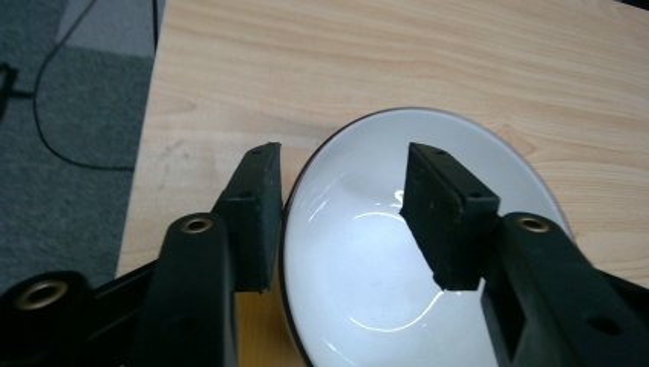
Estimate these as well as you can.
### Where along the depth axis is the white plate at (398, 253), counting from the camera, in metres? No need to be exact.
0.17 meters.

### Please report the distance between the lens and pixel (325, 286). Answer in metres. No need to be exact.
0.15 meters.

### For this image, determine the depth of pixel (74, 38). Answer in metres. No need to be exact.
0.81 meters.

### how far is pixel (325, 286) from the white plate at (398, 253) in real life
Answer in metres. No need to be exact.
0.05 meters.

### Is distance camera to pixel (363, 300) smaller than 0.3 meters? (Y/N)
Y.

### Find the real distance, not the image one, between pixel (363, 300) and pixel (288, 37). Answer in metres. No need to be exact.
0.16 meters.

